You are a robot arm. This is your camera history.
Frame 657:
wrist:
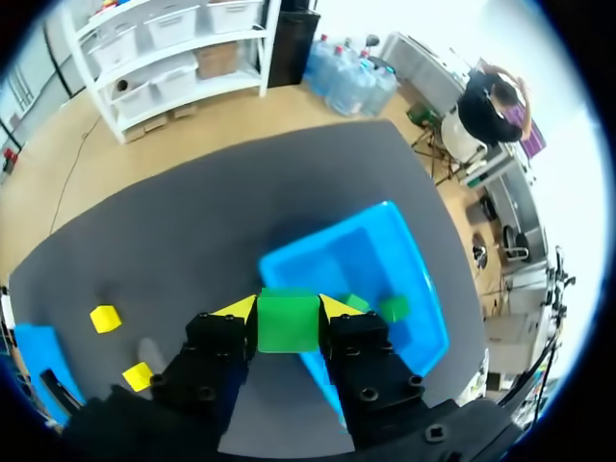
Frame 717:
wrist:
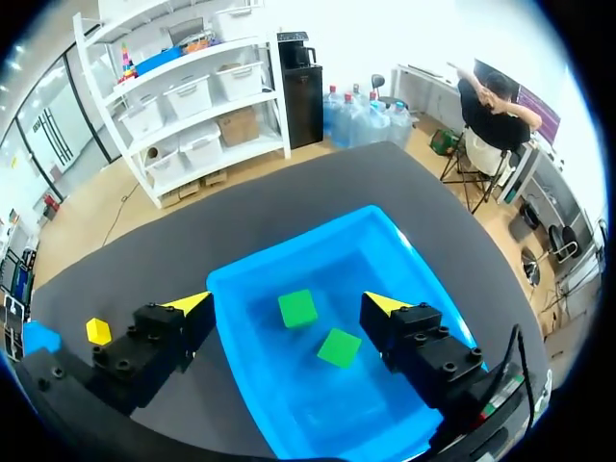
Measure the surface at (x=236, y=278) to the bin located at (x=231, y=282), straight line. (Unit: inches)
0.3 inches
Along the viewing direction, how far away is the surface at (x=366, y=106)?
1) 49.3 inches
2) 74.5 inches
1
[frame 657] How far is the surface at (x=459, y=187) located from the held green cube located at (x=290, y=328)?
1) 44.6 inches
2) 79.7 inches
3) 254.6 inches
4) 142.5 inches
2
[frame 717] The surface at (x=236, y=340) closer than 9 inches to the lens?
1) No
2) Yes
2
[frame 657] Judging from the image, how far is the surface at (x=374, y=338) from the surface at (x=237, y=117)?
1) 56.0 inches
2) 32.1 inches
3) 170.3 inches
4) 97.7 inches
1
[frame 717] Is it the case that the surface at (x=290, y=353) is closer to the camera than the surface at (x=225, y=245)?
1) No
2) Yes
2
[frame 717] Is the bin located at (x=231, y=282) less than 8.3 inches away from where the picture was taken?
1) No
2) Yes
2
